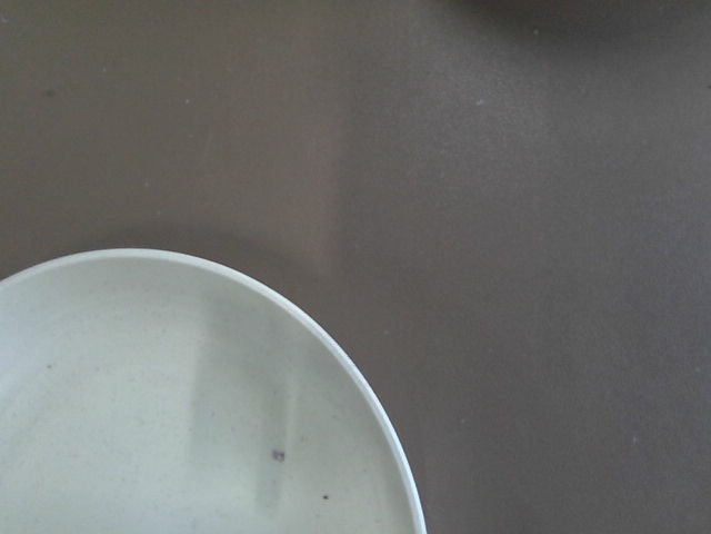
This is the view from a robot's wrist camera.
What's the distance to the surface at <324, 180> from the camera position?
1. 19.3cm 2. 41.7cm

1

Measure how far the surface at <500, 187> and the surface at <253, 513> are from each other.
1. 14.2cm 2. 7.1cm

1

How far are the surface at <538, 98> and the surface at <579, 118> from each other, in centimetres?

1.6cm

I want to know how far the surface at <326, 303> is from the surface at <324, 180>.
1. 4.6cm 2. 13.3cm 3. 7.8cm

1

Need to know if the surface at <24, 201> is further from the camera than the surface at <253, 513>.
1. No 2. Yes

2

From where this photo was taken, how far away is the surface at <579, 118>?
1. 25.9cm 2. 18.3cm

2

